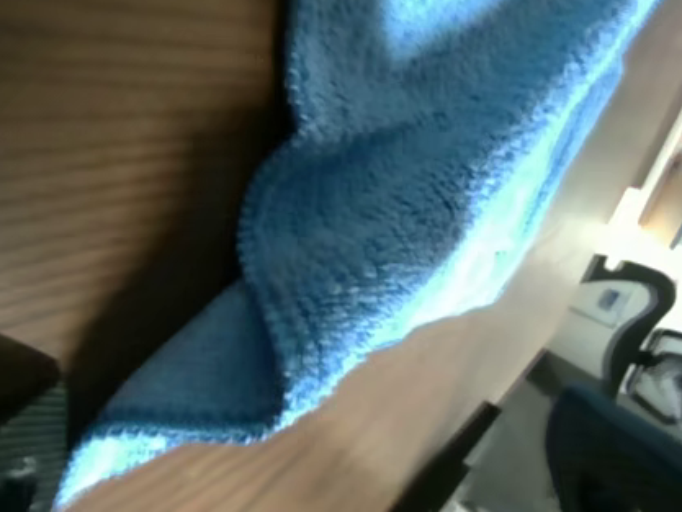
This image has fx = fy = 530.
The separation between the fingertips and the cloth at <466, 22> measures 0.106 m.
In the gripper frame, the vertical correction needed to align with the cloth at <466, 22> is 0.057 m up.
